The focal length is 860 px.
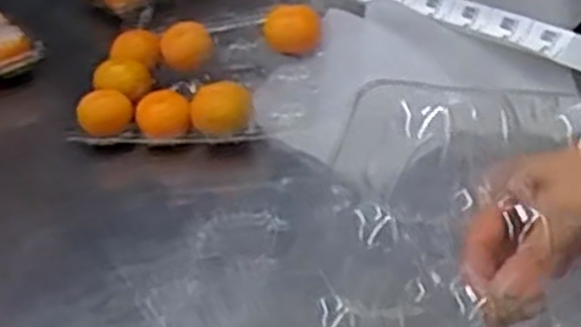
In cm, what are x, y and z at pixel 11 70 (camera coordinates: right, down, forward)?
(-27.2, -9.1, 83.8)

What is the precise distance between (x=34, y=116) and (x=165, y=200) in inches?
9.41

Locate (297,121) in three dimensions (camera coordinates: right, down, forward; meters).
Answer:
(0.006, -0.035, 0.710)

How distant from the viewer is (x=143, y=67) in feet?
2.566

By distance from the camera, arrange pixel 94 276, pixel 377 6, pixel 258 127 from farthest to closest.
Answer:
pixel 377 6 > pixel 258 127 > pixel 94 276

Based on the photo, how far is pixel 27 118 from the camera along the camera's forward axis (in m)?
0.837

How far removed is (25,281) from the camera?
0.617 m

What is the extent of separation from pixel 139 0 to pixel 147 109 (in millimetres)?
247

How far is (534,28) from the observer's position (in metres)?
0.783

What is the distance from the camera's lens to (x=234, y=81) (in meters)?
0.767

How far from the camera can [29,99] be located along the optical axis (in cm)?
84.0

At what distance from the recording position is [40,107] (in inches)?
33.09

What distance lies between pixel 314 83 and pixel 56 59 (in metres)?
0.284

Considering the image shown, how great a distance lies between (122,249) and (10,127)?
264 millimetres

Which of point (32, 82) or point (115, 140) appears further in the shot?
point (32, 82)

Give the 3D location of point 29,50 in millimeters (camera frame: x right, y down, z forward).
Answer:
(-257, -111, 846)

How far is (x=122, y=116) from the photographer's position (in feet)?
2.410

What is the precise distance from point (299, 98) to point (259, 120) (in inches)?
1.69

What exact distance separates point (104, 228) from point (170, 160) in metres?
0.096

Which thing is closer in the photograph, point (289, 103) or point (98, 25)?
point (289, 103)

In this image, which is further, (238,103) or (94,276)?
(238,103)

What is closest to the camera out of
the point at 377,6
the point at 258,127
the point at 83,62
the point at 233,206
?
the point at 233,206

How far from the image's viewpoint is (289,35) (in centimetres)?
76.9
